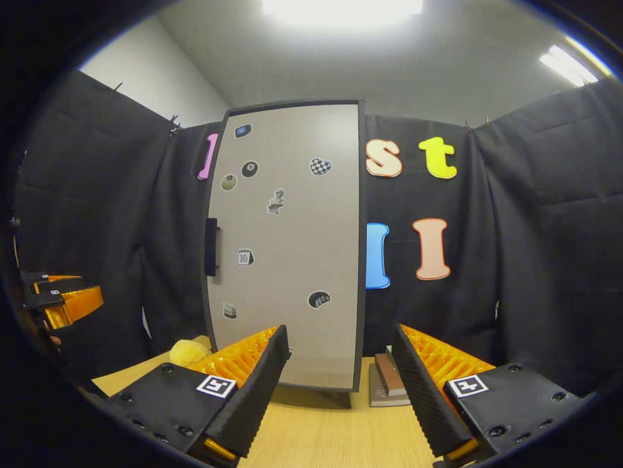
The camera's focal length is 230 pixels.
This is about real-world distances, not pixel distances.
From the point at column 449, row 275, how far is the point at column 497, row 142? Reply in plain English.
roughly 30.4 inches

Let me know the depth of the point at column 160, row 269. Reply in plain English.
38.5 inches from the camera.

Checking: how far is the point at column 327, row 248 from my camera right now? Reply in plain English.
The depth is 16.9 inches.

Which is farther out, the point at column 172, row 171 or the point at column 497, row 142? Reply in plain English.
Probably the point at column 172, row 171.

